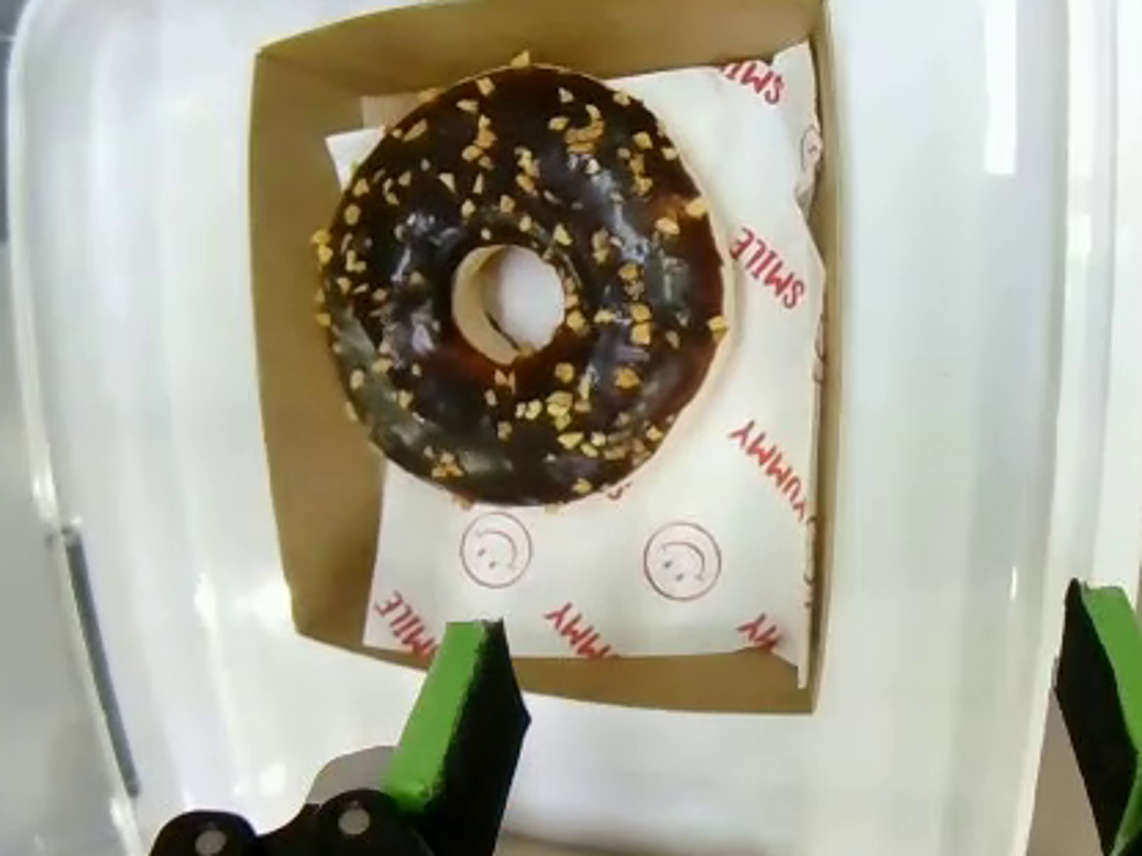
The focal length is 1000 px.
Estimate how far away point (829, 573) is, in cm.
21.2
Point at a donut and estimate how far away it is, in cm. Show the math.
Position in the image: (540, 161)
Opposite edges: (450, 89), (596, 492)
Span in the image = √((596 - 450)² + (492 - 89)²) = 429 px
Physical span ≈ 8.9 cm
Depth = focal length · physical span / span in the image = 1000 · 8.9 / 429 = 20.7 cm
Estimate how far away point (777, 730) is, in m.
0.23
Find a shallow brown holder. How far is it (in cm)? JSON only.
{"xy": [328, 81], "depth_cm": 22.0}
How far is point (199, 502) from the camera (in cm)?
26.8
